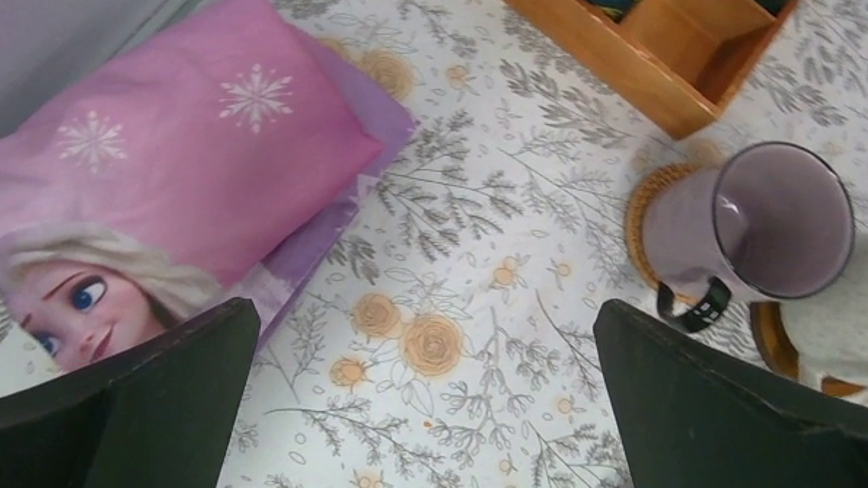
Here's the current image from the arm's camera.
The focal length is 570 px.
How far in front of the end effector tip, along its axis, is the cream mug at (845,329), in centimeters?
The cream mug at (845,329): 8.8 centimeters.
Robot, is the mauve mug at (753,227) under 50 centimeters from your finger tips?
yes
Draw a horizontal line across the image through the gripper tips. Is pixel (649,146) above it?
Yes.
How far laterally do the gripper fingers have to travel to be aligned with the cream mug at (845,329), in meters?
0.241 meters to the right, roughly.
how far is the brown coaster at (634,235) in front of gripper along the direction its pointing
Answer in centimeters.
Roughly 17.2 centimeters ahead of the tips.
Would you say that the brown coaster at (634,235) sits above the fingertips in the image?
Yes.
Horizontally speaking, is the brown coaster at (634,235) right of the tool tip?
yes
